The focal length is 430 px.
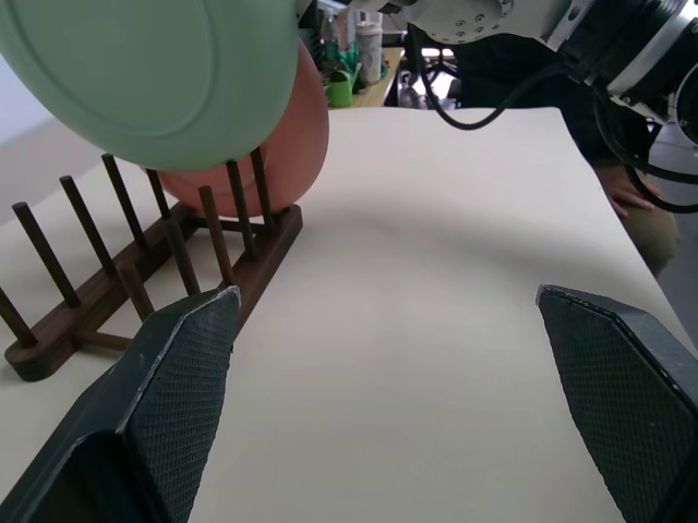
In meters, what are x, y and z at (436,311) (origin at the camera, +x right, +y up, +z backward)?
(0.059, -0.033, -0.293)

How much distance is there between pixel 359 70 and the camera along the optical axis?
116.2cm

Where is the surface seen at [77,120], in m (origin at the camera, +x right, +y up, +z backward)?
(-0.156, 0.082, -0.245)

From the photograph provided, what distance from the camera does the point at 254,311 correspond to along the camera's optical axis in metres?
0.306

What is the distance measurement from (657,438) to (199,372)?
0.243 ft

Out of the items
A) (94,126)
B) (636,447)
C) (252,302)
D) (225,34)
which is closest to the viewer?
(636,447)

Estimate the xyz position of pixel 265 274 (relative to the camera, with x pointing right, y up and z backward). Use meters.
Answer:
(-0.063, -0.008, -0.324)

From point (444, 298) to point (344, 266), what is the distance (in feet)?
0.276

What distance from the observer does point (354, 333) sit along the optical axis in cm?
28.1

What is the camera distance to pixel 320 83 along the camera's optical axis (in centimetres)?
30.1

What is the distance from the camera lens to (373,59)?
1.155 m

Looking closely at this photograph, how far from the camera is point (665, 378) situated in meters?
0.062

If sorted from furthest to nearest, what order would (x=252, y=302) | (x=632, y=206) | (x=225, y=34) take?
(x=632, y=206)
(x=252, y=302)
(x=225, y=34)

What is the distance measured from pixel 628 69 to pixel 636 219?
0.692 meters

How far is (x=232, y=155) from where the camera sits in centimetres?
26.9

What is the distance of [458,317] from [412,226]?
122 mm

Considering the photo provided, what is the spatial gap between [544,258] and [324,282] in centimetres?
17.3

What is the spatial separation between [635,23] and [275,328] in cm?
28.1

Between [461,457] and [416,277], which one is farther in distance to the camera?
[416,277]

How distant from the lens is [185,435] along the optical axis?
70 mm

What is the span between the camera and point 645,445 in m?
0.065

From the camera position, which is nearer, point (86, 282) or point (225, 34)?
point (225, 34)

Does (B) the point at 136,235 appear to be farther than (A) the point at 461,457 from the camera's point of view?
Yes
